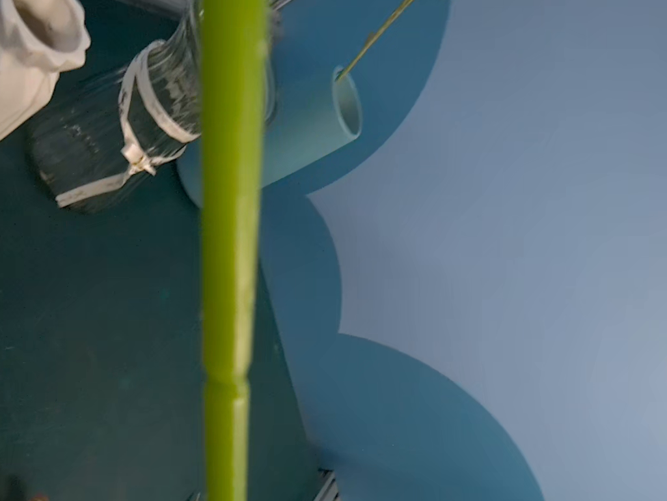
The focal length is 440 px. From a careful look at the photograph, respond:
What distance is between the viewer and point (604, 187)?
24.05 inches

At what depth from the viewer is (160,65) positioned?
0.313 metres

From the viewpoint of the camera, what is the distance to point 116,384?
1.279ft

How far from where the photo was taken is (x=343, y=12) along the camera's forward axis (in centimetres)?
64.7

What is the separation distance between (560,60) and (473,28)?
0.099 meters

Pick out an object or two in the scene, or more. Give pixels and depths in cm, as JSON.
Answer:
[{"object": "teal vase", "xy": [310, 125], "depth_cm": 48.5}]

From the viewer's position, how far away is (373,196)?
2.241 ft

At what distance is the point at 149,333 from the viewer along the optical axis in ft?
1.458

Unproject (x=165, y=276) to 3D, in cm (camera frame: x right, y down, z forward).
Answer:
(-19.5, 2.8, 48.3)

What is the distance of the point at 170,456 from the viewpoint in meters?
0.437

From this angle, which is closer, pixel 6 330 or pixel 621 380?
pixel 6 330

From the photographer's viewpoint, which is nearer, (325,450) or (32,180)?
(32,180)

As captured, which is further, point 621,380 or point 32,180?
point 621,380

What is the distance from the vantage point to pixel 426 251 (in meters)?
0.677

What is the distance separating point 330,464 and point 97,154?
0.663 m

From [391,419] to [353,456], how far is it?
0.106m

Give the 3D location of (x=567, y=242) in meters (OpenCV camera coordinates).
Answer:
(0.272, -0.001, 0.630)

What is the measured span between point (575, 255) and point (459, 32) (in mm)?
287
